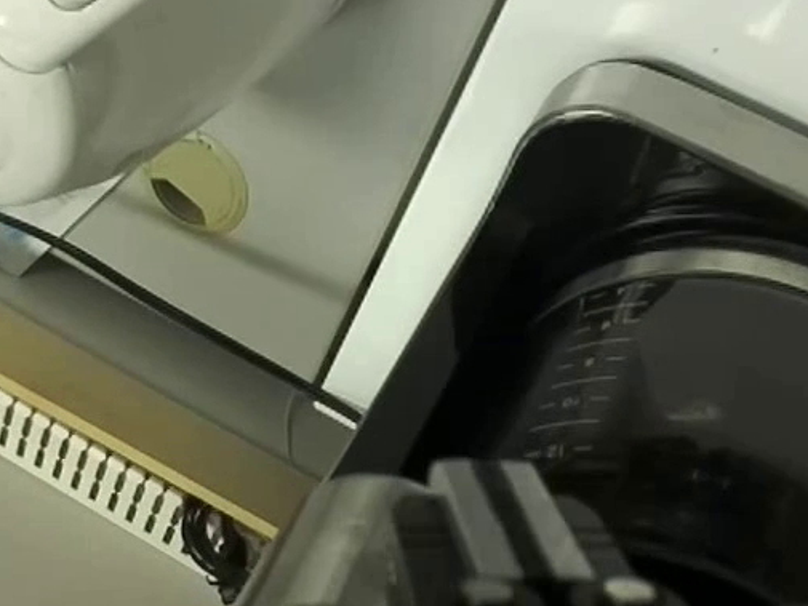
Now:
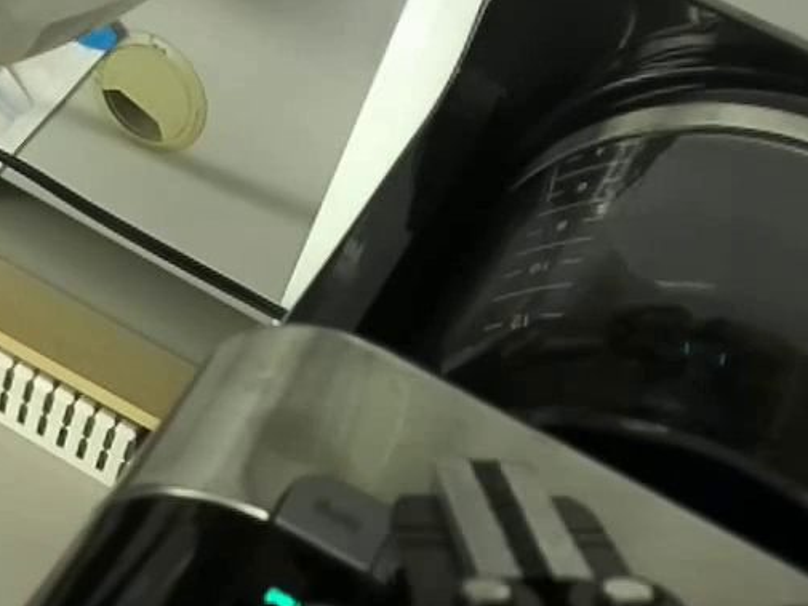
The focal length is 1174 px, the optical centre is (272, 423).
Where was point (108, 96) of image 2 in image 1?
[155, 184]
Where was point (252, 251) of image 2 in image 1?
[289, 329]
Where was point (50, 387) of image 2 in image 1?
[103, 457]
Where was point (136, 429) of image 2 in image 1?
[183, 496]
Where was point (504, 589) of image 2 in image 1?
on the gripper
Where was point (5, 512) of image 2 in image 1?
[60, 573]
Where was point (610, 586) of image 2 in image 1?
on the gripper
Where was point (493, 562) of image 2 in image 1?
on the gripper
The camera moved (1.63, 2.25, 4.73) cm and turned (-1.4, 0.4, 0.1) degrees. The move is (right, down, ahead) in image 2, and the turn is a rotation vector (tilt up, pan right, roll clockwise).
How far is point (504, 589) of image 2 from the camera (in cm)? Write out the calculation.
In image 1: it moves with the camera, so can't triangulate
Depth by eye ≈ 13.1 cm
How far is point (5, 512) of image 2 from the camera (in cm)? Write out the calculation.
In image 1: (60, 573)
Lens distortion: small
Corrected for the turn = (60, 573) rotated by (1.4, -0.4, -0.1) degrees = (52, 544)
Disparity in x = 52 - 5 = 47 px
Pixels from centre = 52 - 272 = -220 px
Depth = (focal length × move right - pixels from centre × move ahead) / disparity = (1174 × 1.63 - (-220) × 4.73) / 47 = (1913.62 - (-1040.6)) / 47 = 2954.22 / 47 = 62.9 cm
